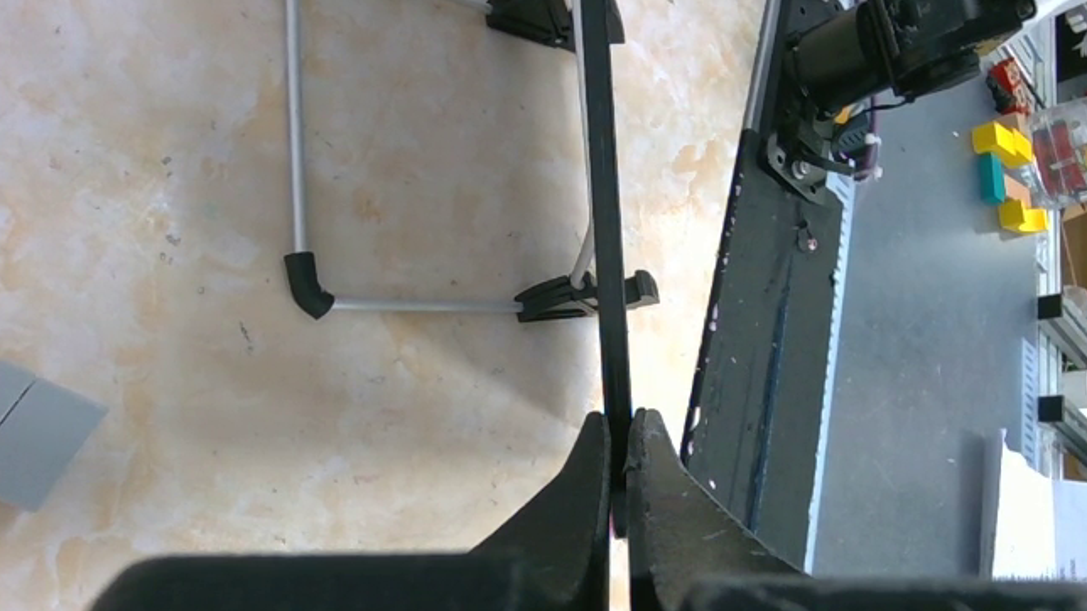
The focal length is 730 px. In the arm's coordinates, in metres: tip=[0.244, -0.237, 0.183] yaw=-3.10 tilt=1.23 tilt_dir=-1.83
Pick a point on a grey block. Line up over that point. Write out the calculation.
Grey block: at (14, 473)
Spot straight below the gripper: (335, 468)
Error right in the picture ≈ -0.095 m
Error up in the picture ≈ -0.007 m
Picture right, in the arm's axes = (cos(yaw), sin(yaw)) = (cos(-3.10), sin(-3.10)) = (-0.999, -0.042)
Picture up, in the arm's axes = (-sin(yaw), cos(yaw)) = (0.042, -0.999)
Move = error right · picture right + error up · picture up = -0.095 · (-0.999, -0.042) + (-0.007) · (0.042, -0.999) = (0.095, 0.011) m
New position = tip + move = (0.244, -0.237) + (0.095, 0.011) = (0.339, -0.226) m
Distance to move = √(0.095² + 0.011²) = 0.096 m
Lined up already (within 0.02 m)? 0.096 ≥ 0.02, so no
